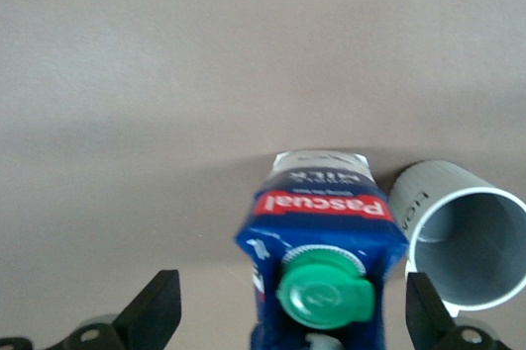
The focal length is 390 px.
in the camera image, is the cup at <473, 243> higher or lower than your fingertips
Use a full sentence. The cup at <473, 243> is higher in the camera image.
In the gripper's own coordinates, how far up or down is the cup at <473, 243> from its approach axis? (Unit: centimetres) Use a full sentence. For the arm to point straight at the cup at <473, 243>, its up/down shift in the end effector's frame is 2.5 centimetres down.
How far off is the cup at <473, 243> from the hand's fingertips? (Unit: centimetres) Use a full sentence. From the fingertips, the distance to the cup at <473, 243> comes to 19.4 centimetres.
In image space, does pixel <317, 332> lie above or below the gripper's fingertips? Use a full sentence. Pixel <317, 332> appears below the gripper's fingertips in the shot.
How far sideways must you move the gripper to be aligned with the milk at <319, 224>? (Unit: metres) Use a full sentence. The horizontal offset in the image from the tool tip to the milk at <319, 224> is 0.011 metres to the right.
